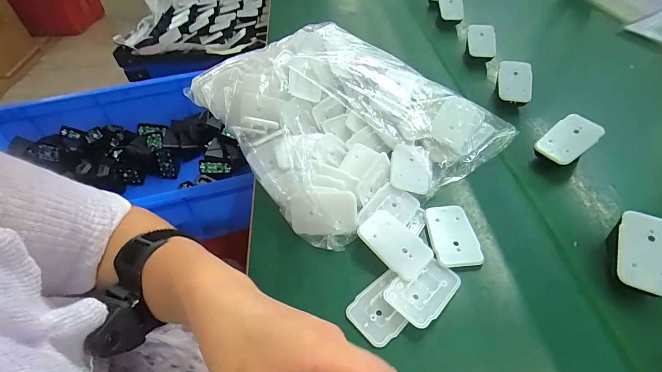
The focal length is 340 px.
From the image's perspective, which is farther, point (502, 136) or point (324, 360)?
point (502, 136)

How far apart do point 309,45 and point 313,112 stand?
10.8 cm

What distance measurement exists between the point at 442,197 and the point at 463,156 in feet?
0.188

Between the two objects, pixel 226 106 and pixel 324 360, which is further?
pixel 226 106

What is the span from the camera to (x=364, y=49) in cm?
46.0

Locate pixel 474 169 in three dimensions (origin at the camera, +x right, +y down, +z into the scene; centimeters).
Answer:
(16.2, -1.9, 38.1)

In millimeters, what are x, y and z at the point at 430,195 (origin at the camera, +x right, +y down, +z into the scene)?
(108, 10, 365)

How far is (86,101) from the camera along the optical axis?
727 millimetres

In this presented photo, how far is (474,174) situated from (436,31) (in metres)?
0.355

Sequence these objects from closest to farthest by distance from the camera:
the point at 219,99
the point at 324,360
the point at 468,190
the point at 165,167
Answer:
the point at 324,360 < the point at 468,190 < the point at 219,99 < the point at 165,167

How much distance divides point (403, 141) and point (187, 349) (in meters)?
0.332

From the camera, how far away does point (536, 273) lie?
30.6 centimetres

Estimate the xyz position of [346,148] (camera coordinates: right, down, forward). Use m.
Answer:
(0.018, -0.044, 0.394)

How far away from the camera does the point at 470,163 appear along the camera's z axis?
1.254 ft

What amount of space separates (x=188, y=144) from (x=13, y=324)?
0.636 meters

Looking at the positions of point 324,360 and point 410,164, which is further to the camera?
point 410,164

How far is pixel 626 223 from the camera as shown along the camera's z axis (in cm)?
29.4

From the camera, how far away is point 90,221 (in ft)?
0.855

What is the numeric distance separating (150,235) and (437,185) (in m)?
0.287

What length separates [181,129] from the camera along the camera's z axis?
0.755 meters

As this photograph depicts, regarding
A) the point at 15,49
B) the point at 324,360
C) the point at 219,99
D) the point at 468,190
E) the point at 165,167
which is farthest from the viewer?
the point at 15,49

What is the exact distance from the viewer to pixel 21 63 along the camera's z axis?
155.1 centimetres

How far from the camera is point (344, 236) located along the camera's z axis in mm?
340
